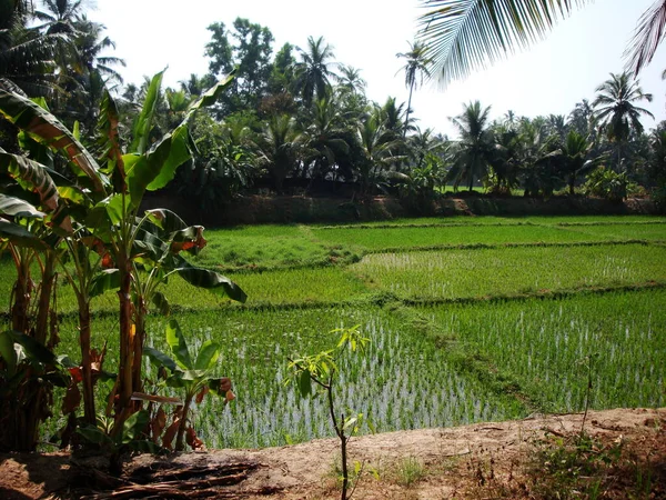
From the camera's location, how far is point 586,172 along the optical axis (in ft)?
76.3

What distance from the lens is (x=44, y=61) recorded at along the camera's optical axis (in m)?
11.8

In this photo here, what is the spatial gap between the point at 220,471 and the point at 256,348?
11.6ft

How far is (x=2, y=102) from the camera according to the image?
102 inches

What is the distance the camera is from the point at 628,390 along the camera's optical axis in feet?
16.3

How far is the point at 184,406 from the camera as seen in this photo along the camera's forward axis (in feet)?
9.98

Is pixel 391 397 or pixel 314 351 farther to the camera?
pixel 314 351

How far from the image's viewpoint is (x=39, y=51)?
11.5 m

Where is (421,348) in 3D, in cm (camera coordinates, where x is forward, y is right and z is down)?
(620, 104, 116)

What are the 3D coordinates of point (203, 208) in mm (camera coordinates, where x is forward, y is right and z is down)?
(16000, -3944, -1269)

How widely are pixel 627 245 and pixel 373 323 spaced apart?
1034 cm

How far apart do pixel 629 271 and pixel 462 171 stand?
39.7 ft

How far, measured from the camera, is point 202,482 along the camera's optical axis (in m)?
2.48

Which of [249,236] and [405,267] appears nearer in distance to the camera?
[405,267]

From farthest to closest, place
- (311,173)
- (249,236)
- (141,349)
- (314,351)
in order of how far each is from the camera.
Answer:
1. (311,173)
2. (249,236)
3. (314,351)
4. (141,349)

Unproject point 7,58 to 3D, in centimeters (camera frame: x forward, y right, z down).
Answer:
(1117, -694, -408)

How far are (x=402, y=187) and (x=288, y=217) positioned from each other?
4.61 metres

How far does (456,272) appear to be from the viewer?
10.4m

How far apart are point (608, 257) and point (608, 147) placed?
101 ft

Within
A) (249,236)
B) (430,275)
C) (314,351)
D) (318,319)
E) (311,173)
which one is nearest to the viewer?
(314,351)

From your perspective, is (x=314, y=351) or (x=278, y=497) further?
(x=314, y=351)

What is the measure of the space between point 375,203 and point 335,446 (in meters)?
16.5

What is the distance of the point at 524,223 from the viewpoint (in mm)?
18328
